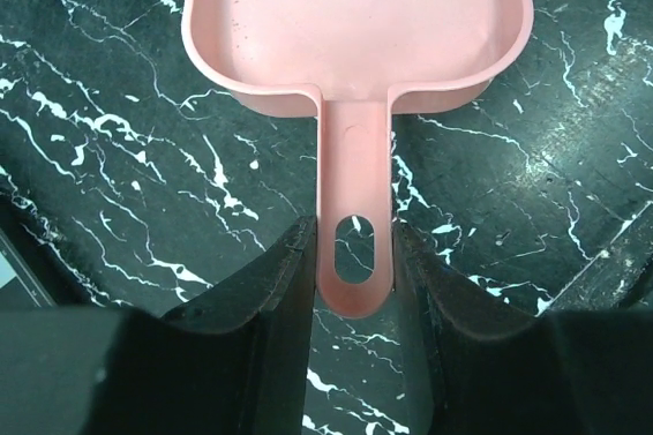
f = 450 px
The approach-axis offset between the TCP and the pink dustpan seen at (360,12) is 0.078 m.
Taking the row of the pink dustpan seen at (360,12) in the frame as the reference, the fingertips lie below it.
